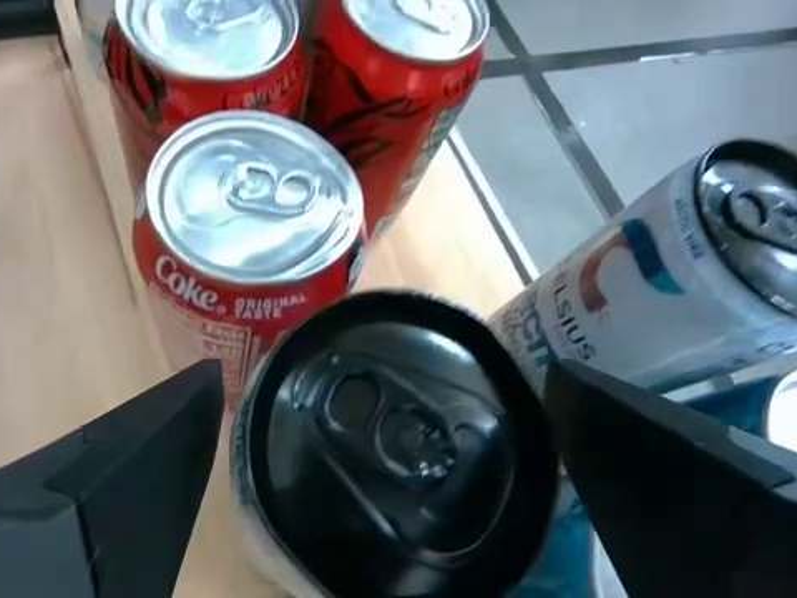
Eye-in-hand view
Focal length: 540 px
Listing them right to left as the camera sees them, which should I name first, the tall black-topped beverage can @ 396,434 or the red cola can @ 253,233?
Answer: The tall black-topped beverage can
If pixel rows were numbered from the bottom of the photo upward, which of the red cola can @ 253,233 or the tall black-topped beverage can @ 396,434 would sit on a lower-numbered row?
Answer: The tall black-topped beverage can
Which half of the frame is the better place to drop a tool that must not touch the red cola can @ 253,233, left or right?
Answer: Right
